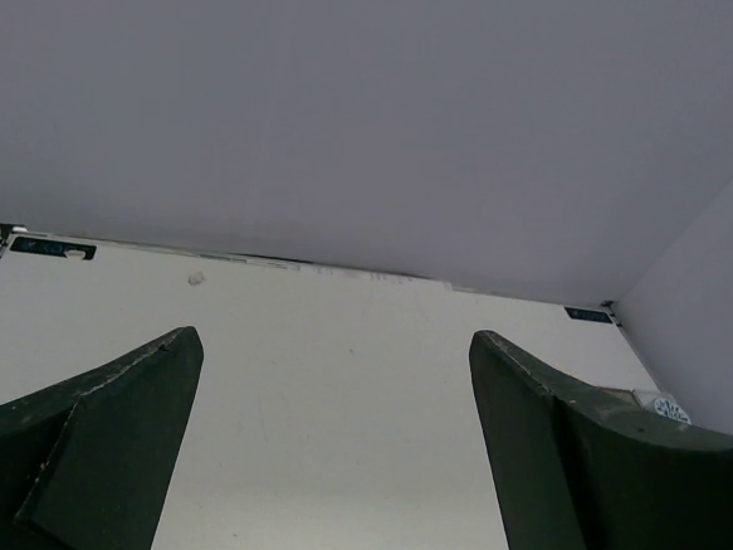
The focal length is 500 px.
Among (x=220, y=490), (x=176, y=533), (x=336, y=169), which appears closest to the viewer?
(x=176, y=533)

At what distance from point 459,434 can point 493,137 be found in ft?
1.485

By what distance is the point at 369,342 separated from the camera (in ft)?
2.532

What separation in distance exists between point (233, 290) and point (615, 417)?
2.390 feet

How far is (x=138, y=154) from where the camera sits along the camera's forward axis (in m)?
0.704

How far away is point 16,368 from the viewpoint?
565mm

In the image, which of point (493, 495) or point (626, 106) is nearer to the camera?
point (493, 495)

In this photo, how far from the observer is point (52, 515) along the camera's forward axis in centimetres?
7.6

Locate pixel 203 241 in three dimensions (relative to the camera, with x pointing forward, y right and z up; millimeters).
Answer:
(828, -277, 57)

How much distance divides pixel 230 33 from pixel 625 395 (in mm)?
779

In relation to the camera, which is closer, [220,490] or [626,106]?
[220,490]

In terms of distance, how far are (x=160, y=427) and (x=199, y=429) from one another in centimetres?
50.9

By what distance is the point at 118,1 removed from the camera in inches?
22.57

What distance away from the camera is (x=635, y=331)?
1049 millimetres

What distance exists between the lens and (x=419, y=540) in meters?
0.565

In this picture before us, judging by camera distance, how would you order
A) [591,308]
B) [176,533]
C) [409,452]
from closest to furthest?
[176,533] < [409,452] < [591,308]

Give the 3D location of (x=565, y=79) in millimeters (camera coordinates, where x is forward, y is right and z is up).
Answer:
(733, 291, 286)

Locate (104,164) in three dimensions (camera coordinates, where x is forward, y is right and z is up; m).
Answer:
(0.704, -0.380, 0.161)

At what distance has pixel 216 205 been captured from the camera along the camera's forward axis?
0.786m

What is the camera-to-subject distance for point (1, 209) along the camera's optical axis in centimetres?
72.2

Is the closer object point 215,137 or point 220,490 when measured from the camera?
point 220,490

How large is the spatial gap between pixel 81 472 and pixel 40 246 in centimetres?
76.6

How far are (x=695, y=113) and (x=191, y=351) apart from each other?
926 mm
